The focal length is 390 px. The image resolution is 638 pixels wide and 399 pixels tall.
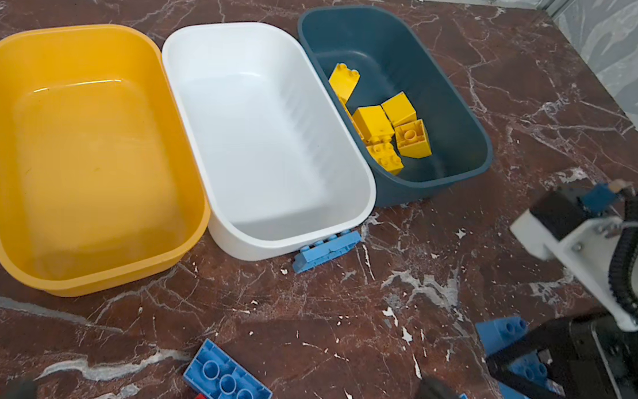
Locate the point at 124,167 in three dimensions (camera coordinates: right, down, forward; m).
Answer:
(-0.194, -0.029, 0.353)

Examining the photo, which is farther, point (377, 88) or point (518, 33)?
point (518, 33)

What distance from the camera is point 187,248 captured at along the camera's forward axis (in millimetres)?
281

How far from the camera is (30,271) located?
26.6 centimetres

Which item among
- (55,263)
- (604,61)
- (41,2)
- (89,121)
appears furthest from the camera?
(604,61)

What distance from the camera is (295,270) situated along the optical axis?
0.38m

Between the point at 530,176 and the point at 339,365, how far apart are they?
370 mm

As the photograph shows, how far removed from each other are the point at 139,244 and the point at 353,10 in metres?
0.38

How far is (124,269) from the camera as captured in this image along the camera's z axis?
25.6 cm

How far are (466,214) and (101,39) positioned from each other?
17.58 inches

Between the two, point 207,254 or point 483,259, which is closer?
point 207,254

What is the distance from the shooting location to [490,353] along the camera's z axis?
37.4 cm

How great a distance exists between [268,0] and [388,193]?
1.112ft

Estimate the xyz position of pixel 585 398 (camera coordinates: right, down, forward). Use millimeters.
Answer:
(156, 113, 289)

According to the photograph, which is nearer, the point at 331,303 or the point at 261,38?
the point at 331,303

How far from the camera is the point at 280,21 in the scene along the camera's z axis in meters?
0.55

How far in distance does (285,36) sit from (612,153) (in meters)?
0.52

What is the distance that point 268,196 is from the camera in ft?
1.33

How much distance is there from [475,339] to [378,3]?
0.48 metres

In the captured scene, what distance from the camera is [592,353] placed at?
28.2 cm

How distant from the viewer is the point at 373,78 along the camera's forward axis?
0.56 metres

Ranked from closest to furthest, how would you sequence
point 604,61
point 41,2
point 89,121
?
point 89,121
point 41,2
point 604,61

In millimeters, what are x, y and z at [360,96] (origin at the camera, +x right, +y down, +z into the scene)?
(48, -126, 530)
